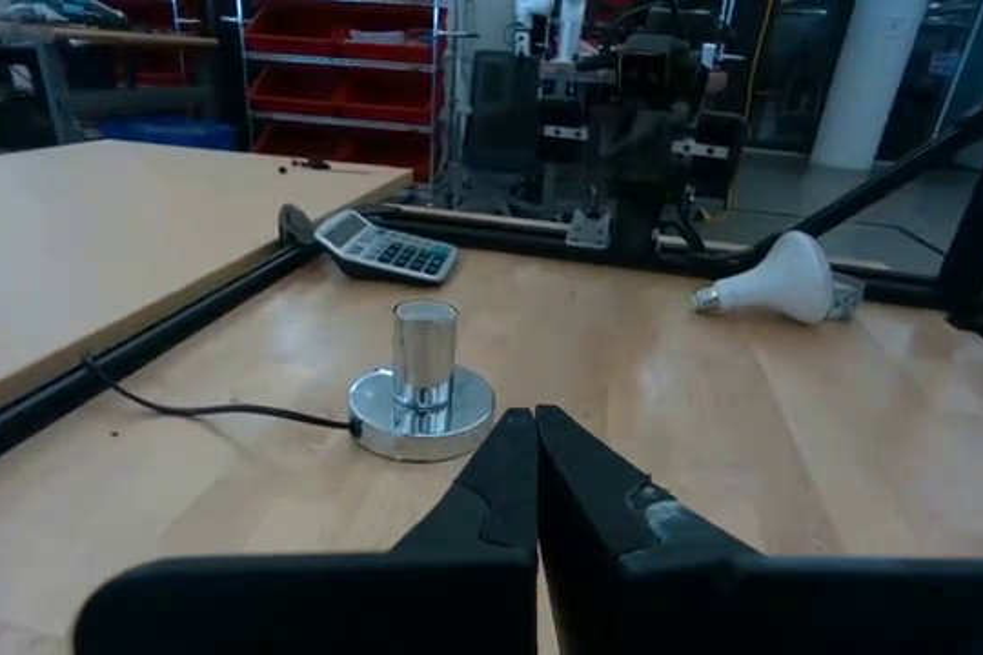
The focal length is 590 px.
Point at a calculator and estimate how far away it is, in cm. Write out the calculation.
Pixel: (377, 253)
Opposite edges: (316, 231), (446, 276)
Span in the image = sqrt((446 - 316)^2 + (276 - 231)^2) = 138 px
Physical span: about 14.6 cm
Distance = focal length * physical span / span in the image = 590 * 14.6 / 138 = 62.4 cm
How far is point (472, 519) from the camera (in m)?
0.07
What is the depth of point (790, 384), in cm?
48.3
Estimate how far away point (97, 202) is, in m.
0.82
